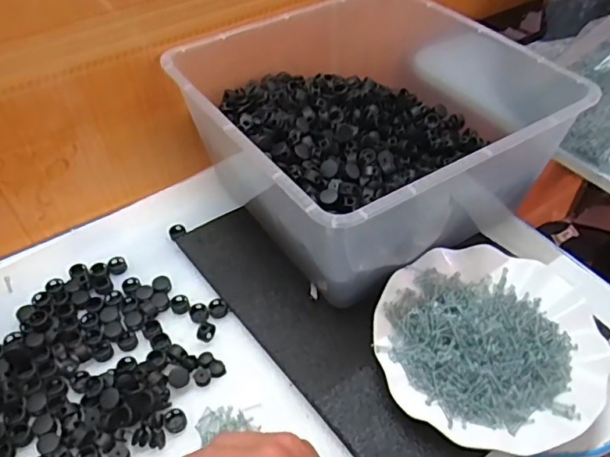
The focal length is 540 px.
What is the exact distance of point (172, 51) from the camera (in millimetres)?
539

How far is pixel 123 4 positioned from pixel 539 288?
45.0 cm

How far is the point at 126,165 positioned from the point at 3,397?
0.862 ft

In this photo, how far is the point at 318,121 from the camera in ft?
1.798

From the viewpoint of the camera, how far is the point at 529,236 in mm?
565

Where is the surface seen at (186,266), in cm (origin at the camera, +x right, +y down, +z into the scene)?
(-11.7, 3.8, 53.7)

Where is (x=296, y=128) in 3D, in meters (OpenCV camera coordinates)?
(-0.008, -0.097, 0.526)

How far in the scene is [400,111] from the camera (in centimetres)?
61.8

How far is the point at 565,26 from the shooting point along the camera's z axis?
677mm

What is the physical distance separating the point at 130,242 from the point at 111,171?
0.087 metres

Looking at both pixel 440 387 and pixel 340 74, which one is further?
pixel 340 74

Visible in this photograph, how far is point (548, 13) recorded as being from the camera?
702 mm

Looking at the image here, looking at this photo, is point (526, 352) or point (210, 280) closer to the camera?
point (526, 352)

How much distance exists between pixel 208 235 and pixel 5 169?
7.77 inches

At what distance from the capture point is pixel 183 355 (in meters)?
0.459

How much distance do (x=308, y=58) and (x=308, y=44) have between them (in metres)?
0.017

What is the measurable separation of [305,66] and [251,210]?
7.94 inches

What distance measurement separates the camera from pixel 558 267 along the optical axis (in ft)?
1.648

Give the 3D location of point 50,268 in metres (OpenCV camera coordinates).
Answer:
(-0.253, 0.040, 0.542)

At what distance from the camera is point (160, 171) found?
62.1cm

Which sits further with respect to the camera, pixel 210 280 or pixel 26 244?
pixel 26 244

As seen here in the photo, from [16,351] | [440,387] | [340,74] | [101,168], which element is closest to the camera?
[440,387]

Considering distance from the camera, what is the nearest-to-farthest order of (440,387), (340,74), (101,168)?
(440,387) < (101,168) < (340,74)
